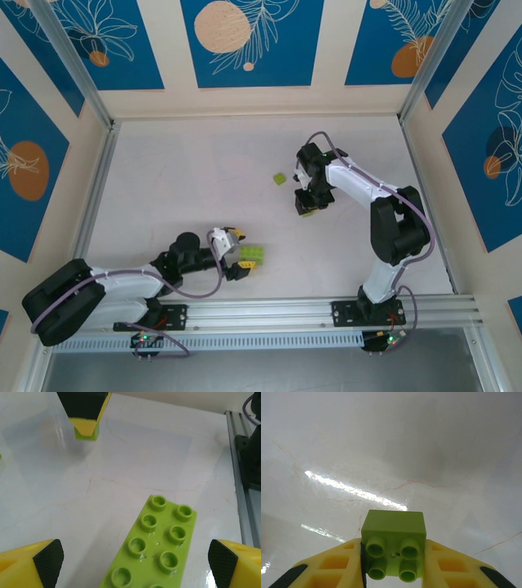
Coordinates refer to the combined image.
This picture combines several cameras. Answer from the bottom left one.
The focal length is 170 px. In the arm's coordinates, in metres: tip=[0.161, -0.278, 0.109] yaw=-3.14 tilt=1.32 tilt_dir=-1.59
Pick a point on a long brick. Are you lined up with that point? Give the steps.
Long brick: at (155, 552)
Going straight down, the gripper lands at: (135, 548)
Gap right in the picture ≈ 0.009 m
Gap up in the picture ≈ -0.006 m
Picture right, in the arm's axes = (cos(yaw), sin(yaw)) = (cos(-3.14), sin(-3.14)) = (-1.000, -0.002)
Picture up, in the arm's axes = (-sin(yaw), cos(yaw)) = (0.002, -1.000)
Move = gap right × picture right + gap up × picture up = 0.009 × (-1.000, -0.002) + (-0.006) × (0.002, -1.000) = (-0.009, 0.006) m
Goal = tip + move = (0.161, -0.278) + (-0.009, 0.006) = (0.152, -0.272) m
Length of the move = √((-0.009)² + 0.006²) = 0.011 m
Lined up (within 0.02 m)? 0.011 < 0.02, so yes
